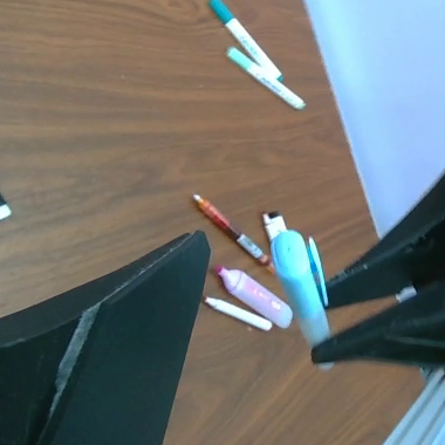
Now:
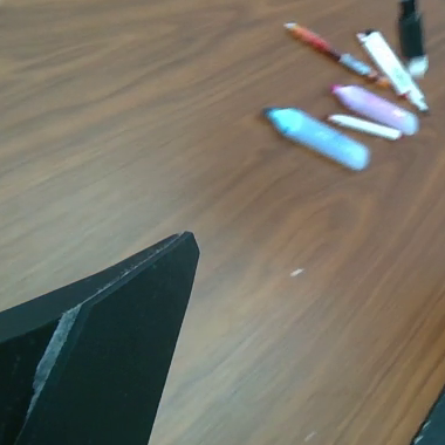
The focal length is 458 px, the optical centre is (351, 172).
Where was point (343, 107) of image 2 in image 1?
[224, 290]
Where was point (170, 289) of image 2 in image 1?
on the gripper
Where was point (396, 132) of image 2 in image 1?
[268, 324]
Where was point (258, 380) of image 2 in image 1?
out of view
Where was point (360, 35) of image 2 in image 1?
[265, 216]
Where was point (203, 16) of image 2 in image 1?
[108, 174]
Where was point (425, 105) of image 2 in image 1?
hidden
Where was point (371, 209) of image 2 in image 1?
[216, 408]
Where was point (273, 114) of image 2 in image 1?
hidden
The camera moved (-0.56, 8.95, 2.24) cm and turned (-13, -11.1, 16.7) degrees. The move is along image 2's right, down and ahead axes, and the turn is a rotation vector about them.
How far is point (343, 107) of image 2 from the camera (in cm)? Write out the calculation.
In image 1: (224, 290)
Lens distortion: small
With the camera's turn undone = (224, 290) rotated by (13, 11.1, -16.7) degrees = (340, 200)
Disparity in y = 200 - 107 = 93 px
Pixels from centre = 200 - 172 = 28 px
Depth = (focal length * move down - pixels from centre * move ahead) / disparity = (458 * 8.95 - 28 * 2.24) / 93 = (4099.1 - 62.72) / 93 = 4036.38 / 93 = 43.4 cm
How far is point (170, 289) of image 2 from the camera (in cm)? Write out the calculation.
In image 1: it moves with the camera, so can't triangulate
Depth by eye ~ 12.8 cm
